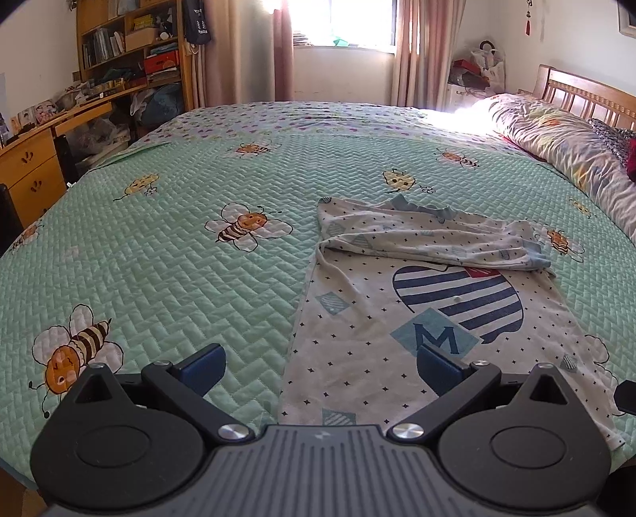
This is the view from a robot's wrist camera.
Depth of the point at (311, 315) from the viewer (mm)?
297
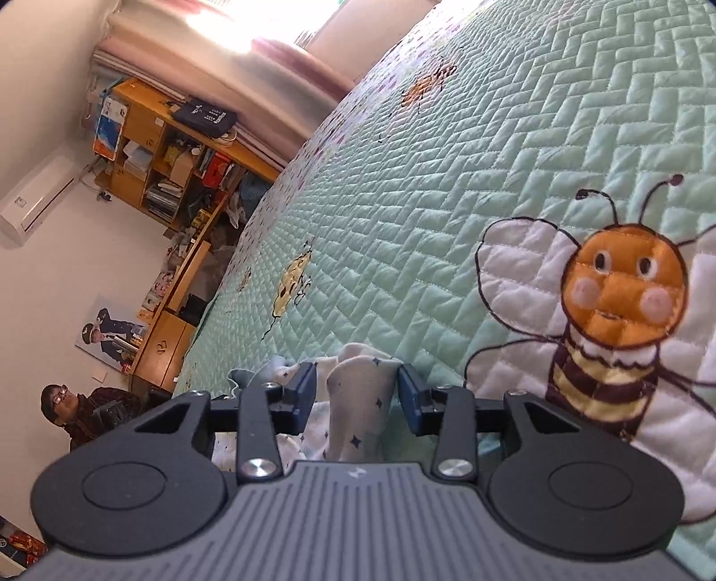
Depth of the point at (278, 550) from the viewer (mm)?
36
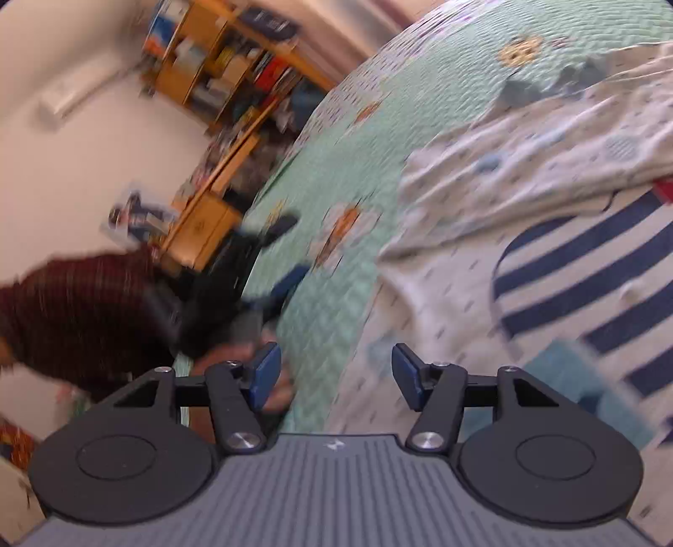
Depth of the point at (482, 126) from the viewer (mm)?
230
